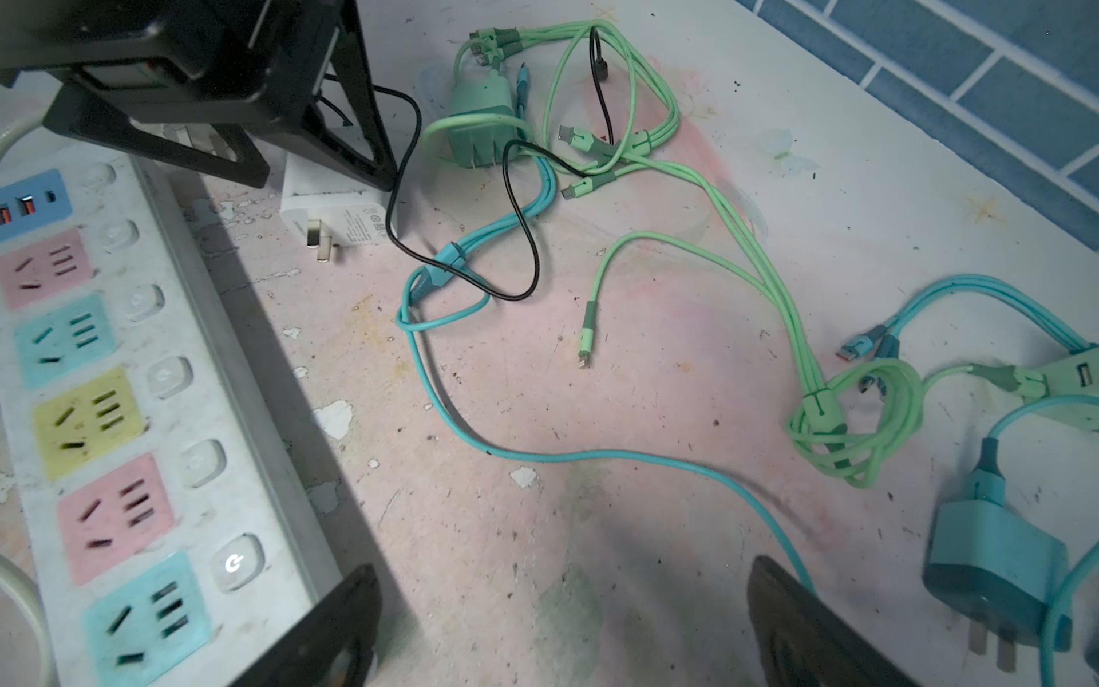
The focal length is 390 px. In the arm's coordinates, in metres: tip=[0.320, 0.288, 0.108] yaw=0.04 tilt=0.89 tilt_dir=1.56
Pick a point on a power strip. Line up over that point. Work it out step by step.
Power strip: at (185, 561)
Where the gripper would land: (543, 564)
Error right in the picture ≈ -0.136 m
Error up in the picture ≈ 0.003 m
Picture right, in the arm's axes = (cos(yaw), sin(yaw)) = (cos(0.04), sin(0.04)) = (0.999, 0.040)
Picture up, in the arm's axes = (-sin(yaw), cos(yaw)) = (-0.040, 0.999)
Move = error right × picture right + error up × picture up = -0.136 × (0.999, 0.040) + 0.003 × (-0.040, 0.999) = (-0.136, -0.002) m
Target = tip + move = (0.320, 0.288) + (-0.136, -0.002) = (0.184, 0.286) m
Distance to move = √((-0.136)² + (-0.002)²) = 0.136 m
Already lined up (within 0.02 m)? 0.136 ≥ 0.02, so no
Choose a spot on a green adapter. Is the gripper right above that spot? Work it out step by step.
Green adapter: at (478, 141)
Where the gripper would land: (543, 564)
Error right in the picture ≈ -0.044 m
Error up in the picture ≈ 0.223 m
Picture right, in the arm's axes = (cos(yaw), sin(yaw)) = (cos(0.04), sin(0.04)) = (0.999, 0.040)
Picture up, in the arm's axes = (-sin(yaw), cos(yaw)) = (-0.040, 0.999)
Move = error right × picture right + error up × picture up = -0.044 × (0.999, 0.040) + 0.223 × (-0.040, 0.999) = (-0.053, 0.221) m
Target = tip + move = (0.320, 0.288) + (-0.053, 0.221) = (0.267, 0.509) m
Distance to move = √((-0.053)² + 0.221²) = 0.227 m
Lined up (within 0.02 m)? 0.227 ≥ 0.02, so no
